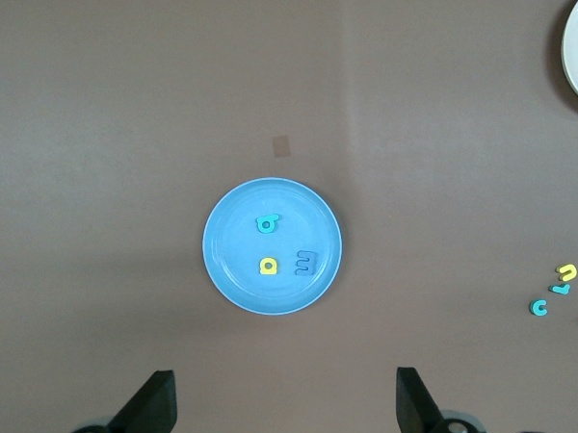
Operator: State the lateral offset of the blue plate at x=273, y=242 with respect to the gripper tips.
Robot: It's 4.7 centimeters to the left.
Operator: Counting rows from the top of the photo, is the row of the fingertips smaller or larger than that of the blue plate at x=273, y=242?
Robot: The row number is larger for the fingertips.
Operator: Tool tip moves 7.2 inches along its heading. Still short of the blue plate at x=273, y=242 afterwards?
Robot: yes
